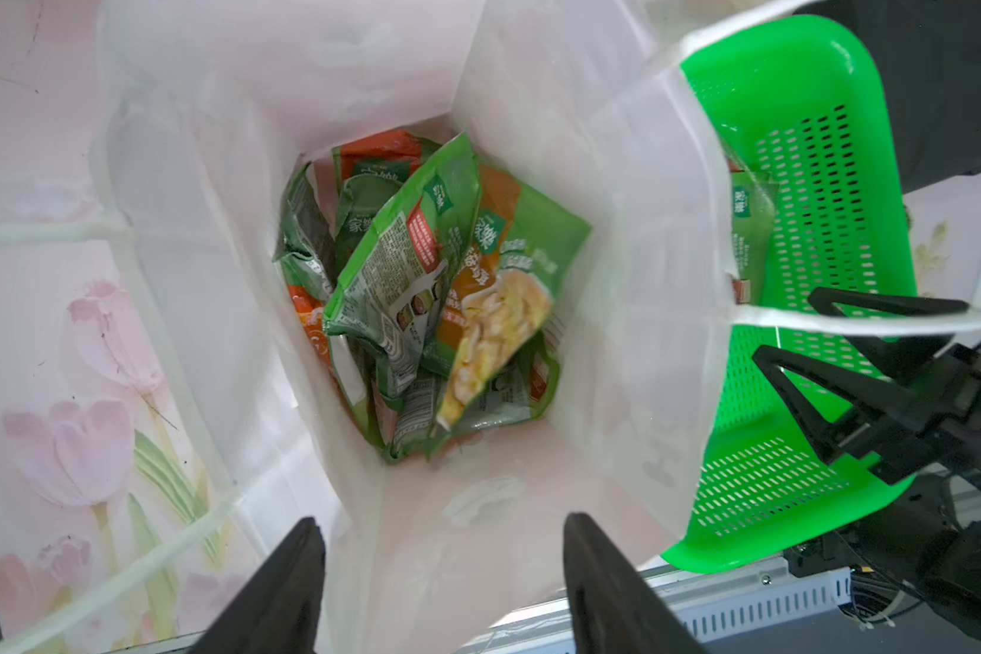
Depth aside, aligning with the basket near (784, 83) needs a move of 288 mm right and 98 mm up.
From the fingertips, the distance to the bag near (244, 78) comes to 184 mm.
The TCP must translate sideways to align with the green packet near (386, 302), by 37 mm left.
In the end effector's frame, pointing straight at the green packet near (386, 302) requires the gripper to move down.
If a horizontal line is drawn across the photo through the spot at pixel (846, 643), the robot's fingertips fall above it.
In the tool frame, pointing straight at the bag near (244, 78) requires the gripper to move up.
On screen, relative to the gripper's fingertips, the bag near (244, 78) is higher.
